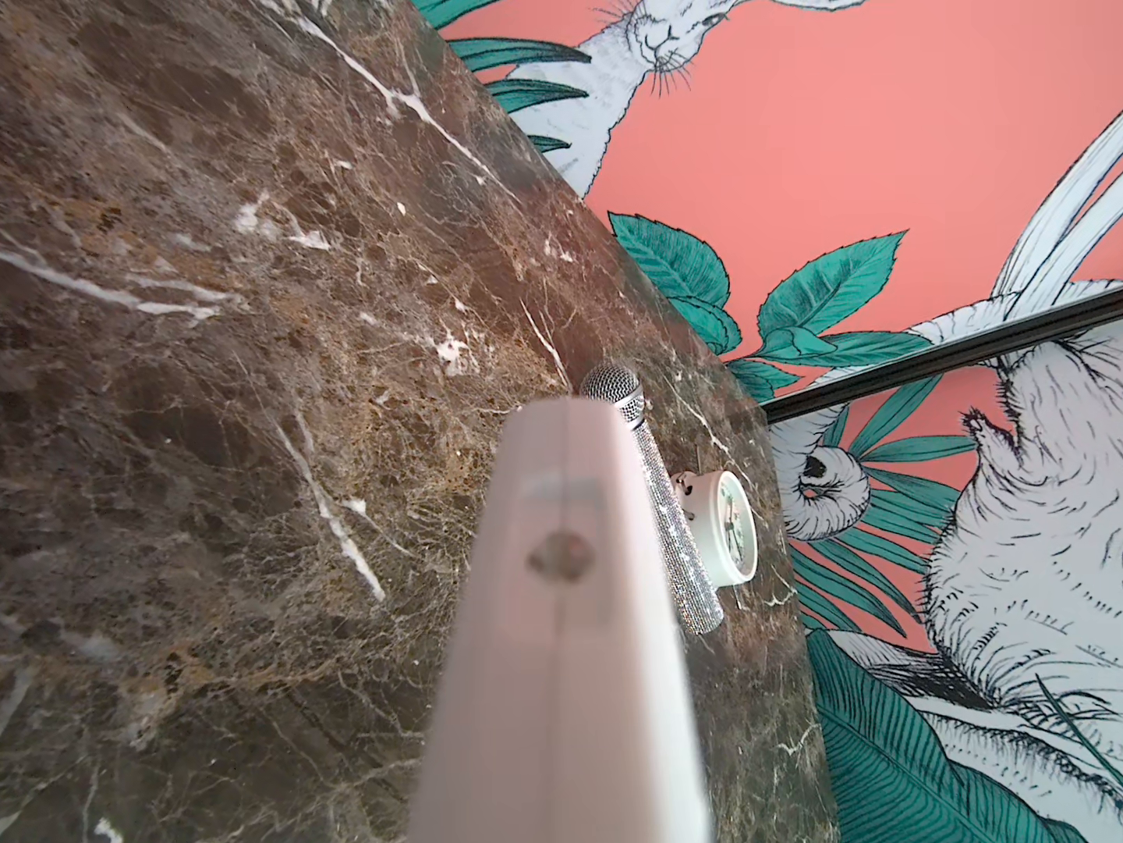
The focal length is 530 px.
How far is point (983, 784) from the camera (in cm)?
69.1
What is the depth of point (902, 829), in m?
0.726
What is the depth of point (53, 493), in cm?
16.1
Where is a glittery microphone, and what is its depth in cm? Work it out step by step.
Location: (697, 596)
Opposite edges: (600, 365), (714, 628)
Span in the image = √((714 - 600)² + (628 - 365)²) = 287 px
True span ≈ 23.4 cm
Distance = focal length × true span / span in the image = 530 × 23.4 / 287 = 43.2 cm
